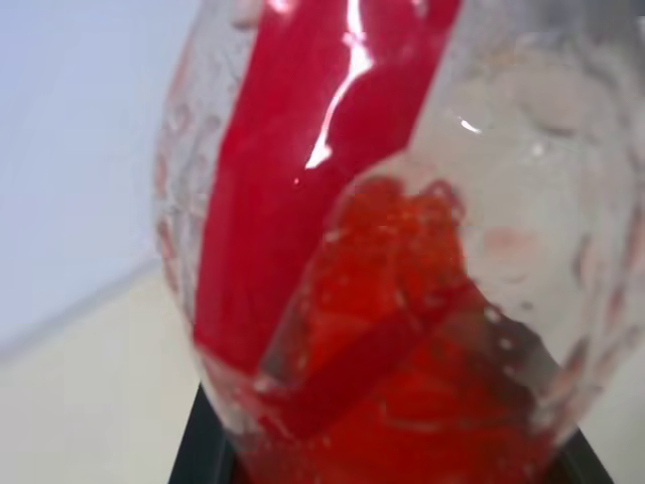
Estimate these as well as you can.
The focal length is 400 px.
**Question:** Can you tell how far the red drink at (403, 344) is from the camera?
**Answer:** It's 0.078 metres away.

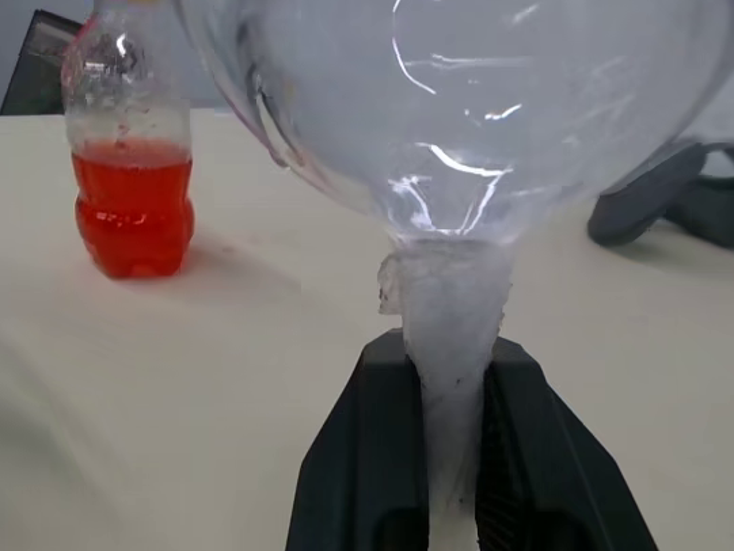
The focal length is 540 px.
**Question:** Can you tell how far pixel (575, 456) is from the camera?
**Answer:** It's 0.063 metres away.

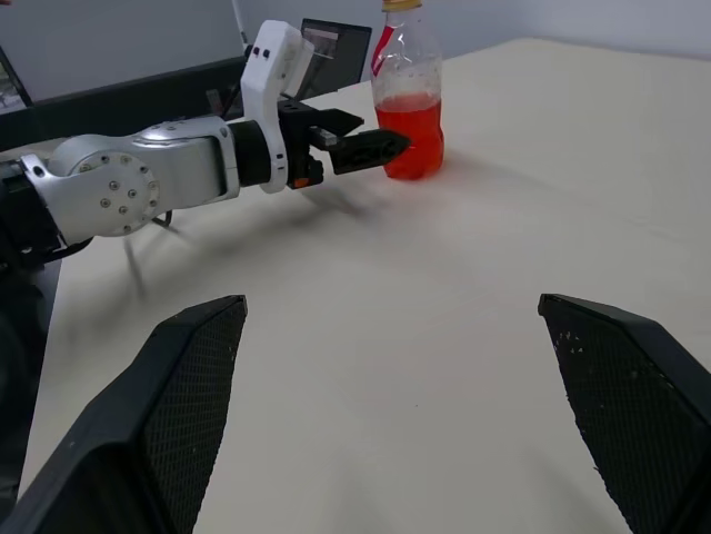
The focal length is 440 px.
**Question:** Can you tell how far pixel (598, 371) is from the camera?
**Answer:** It's 0.081 metres away.

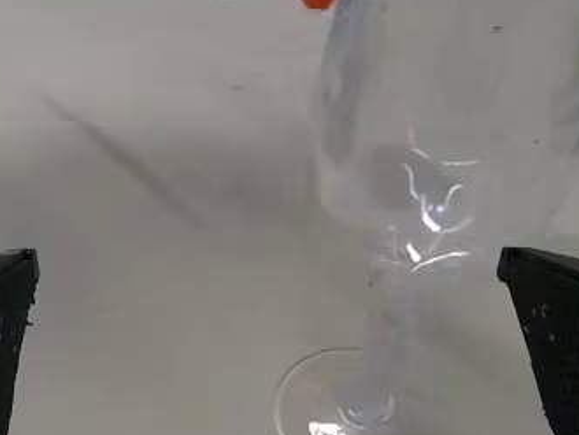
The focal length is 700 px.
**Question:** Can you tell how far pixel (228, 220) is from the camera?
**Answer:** It's 0.355 metres away.

